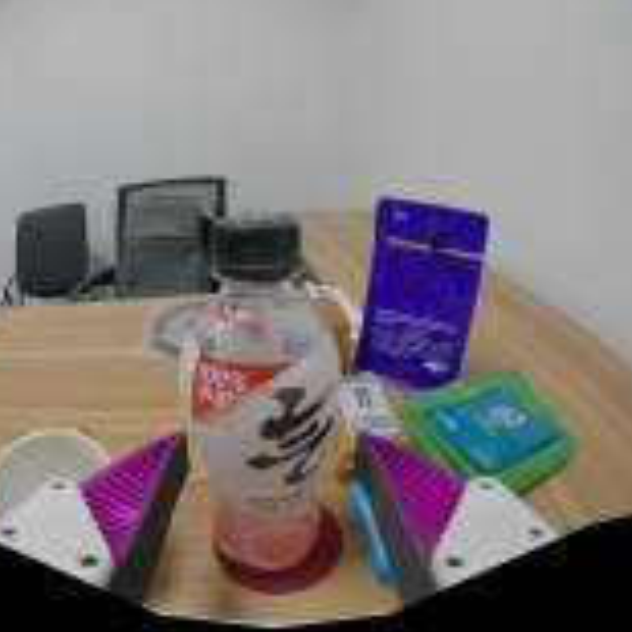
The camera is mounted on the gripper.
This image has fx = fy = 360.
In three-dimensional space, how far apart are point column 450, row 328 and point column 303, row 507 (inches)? 10.0
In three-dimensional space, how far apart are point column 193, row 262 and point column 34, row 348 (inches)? 28.2
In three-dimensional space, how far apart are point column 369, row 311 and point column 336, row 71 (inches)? 59.5
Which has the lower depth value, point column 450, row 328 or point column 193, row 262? point column 450, row 328
